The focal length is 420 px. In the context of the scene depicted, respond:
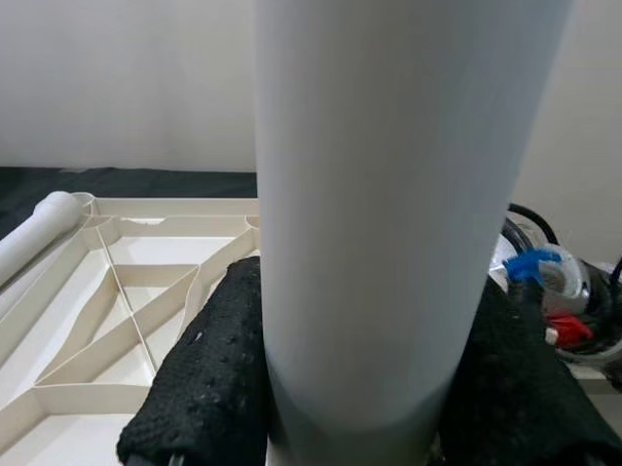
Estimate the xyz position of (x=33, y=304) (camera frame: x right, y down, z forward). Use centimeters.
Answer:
(-26.1, 6.7, 39.0)

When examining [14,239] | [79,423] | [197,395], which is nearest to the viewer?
[197,395]

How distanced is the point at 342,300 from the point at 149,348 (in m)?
0.357

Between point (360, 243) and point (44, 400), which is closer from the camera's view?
point (360, 243)

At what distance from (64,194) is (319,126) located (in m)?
0.572

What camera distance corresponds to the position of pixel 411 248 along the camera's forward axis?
64 millimetres

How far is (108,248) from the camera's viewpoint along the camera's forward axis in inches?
19.67

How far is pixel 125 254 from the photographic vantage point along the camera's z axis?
1.655 ft

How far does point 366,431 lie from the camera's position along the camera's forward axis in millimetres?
61

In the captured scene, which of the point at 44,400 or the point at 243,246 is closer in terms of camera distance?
the point at 44,400

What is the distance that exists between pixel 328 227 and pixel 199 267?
0.416 meters

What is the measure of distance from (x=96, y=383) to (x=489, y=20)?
0.350 metres

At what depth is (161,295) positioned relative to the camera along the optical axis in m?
0.413

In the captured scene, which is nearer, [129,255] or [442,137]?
[442,137]

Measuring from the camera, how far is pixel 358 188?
62 millimetres

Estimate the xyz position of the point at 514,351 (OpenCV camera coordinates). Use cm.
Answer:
(3.0, 1.7, 6.0)

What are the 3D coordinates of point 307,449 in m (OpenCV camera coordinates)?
(-0.001, 0.034, 0.066)

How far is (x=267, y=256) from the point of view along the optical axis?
0.198 ft

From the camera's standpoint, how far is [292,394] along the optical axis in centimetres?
6.2

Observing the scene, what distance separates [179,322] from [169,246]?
158mm

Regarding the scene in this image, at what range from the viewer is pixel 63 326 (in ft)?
1.248

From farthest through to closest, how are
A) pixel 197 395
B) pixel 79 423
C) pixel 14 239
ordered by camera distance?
pixel 14 239 → pixel 79 423 → pixel 197 395

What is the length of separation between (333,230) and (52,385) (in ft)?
1.128
